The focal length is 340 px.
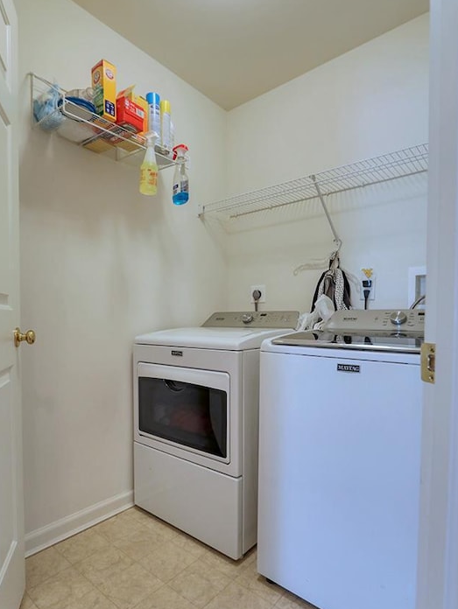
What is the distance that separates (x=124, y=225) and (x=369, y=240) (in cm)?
129

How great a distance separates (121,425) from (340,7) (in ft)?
7.55

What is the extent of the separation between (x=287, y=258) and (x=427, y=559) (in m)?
1.73

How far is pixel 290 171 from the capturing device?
2.15 meters

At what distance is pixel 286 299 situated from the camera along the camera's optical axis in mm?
2124

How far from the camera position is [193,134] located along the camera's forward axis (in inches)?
88.7

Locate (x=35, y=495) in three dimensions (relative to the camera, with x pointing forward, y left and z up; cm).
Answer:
(141, 85, -84)

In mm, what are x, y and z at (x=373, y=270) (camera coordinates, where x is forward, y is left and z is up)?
(1799, -746, 168)

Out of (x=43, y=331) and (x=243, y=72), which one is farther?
(x=243, y=72)

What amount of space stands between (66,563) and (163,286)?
1.40 meters

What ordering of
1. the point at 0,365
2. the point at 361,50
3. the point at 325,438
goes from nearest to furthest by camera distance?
the point at 0,365 < the point at 325,438 < the point at 361,50

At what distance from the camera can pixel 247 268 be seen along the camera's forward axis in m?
2.35

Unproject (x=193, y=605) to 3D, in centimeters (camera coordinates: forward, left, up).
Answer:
(114, 12, -108)

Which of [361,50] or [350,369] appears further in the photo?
[361,50]

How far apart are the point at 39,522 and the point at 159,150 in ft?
5.93

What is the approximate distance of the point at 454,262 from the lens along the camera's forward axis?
0.54 meters

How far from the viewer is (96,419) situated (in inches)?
65.0

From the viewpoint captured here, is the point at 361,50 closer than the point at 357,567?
No

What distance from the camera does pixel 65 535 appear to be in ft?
4.89

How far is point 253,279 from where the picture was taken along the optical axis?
90.9 inches

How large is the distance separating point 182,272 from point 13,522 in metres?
1.48

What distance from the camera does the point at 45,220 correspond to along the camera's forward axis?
4.92 feet

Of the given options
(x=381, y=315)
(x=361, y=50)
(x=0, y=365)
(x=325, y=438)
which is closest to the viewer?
(x=0, y=365)
